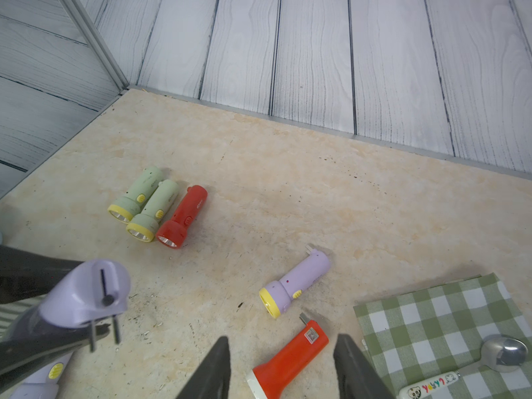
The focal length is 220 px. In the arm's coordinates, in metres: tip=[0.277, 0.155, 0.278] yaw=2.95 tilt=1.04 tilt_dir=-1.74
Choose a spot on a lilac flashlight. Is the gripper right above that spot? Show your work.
Lilac flashlight: pixel (281, 291)
Where the gripper would land: (293, 359)
Gap right in the picture ≈ -0.016 m
Gap up in the picture ≈ 0.077 m
Picture right, in the arm's axes = (cos(yaw), sin(yaw)) = (cos(2.95), sin(2.95)) = (-0.982, 0.190)
Picture up, in the arm's axes = (-sin(yaw), cos(yaw)) = (-0.190, -0.982)
Move = gap right × picture right + gap up × picture up = -0.016 × (-0.982, 0.190) + 0.077 × (-0.190, -0.982) = (0.001, -0.079) m
Goal = tip + move = (0.277, 0.155) + (0.001, -0.079) = (0.278, 0.076) m
Distance to move = √(0.001² + (-0.079)²) = 0.079 m
Lined up (within 0.02 m)? 0.079 ≥ 0.02, so no
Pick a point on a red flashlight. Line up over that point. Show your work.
Red flashlight: pixel (173, 231)
Where the gripper would land: (293, 359)
Gap right in the picture ≈ -0.205 m
Gap up in the picture ≈ 0.171 m
Picture right, in the arm's axes = (cos(yaw), sin(yaw)) = (cos(2.95), sin(2.95)) = (-0.982, 0.190)
Picture up, in the arm's axes = (-sin(yaw), cos(yaw)) = (-0.190, -0.982)
Move = gap right × picture right + gap up × picture up = -0.205 × (-0.982, 0.190) + 0.171 × (-0.190, -0.982) = (0.169, -0.207) m
Goal = tip + move = (0.277, 0.155) + (0.169, -0.207) = (0.446, -0.052) m
Distance to move = √(0.169² + (-0.207)²) = 0.267 m
Already lined up (within 0.02 m)? 0.267 ≥ 0.02, so no
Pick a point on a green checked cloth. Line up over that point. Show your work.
Green checked cloth: pixel (425, 329)
Where the gripper would land: (293, 359)
Gap right in the picture ≈ 0.187 m
Gap up in the picture ≈ 0.036 m
Picture right, in the arm's axes = (cos(yaw), sin(yaw)) = (cos(2.95), sin(2.95)) = (-0.982, 0.190)
Picture up, in the arm's axes = (-sin(yaw), cos(yaw)) = (-0.190, -0.982)
Move = gap right × picture right + gap up × picture up = 0.187 × (-0.982, 0.190) + 0.036 × (-0.190, -0.982) = (-0.190, 0.000) m
Goal = tip + move = (0.277, 0.155) + (-0.190, 0.000) = (0.087, 0.155) m
Distance to move = √((-0.190)² + 0.000²) = 0.190 m
Already lined up (within 0.02 m)? 0.190 ≥ 0.02, so no
